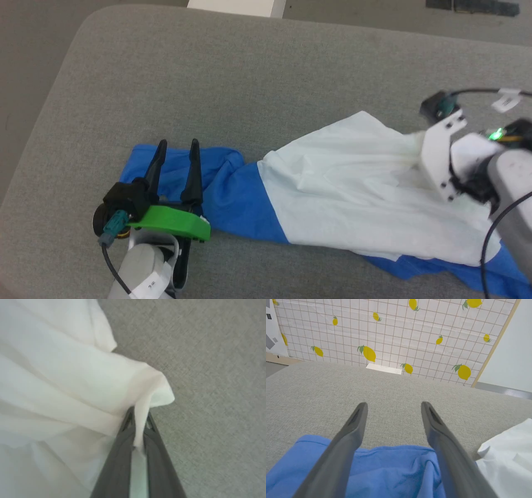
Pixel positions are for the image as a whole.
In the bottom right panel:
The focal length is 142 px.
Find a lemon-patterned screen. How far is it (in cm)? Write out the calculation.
Pixel: (392, 333)
Endpoints: (287, 343), (497, 343)
Size in pixels = 497 - 287 = 210 px
Physical size ≈ 126.5 cm
Distance = focal length * physical size / size in pixels = 142 * 126.5 / 210 = 85.5 cm
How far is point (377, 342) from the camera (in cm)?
83.8
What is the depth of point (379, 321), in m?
0.768
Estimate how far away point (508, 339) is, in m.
0.870
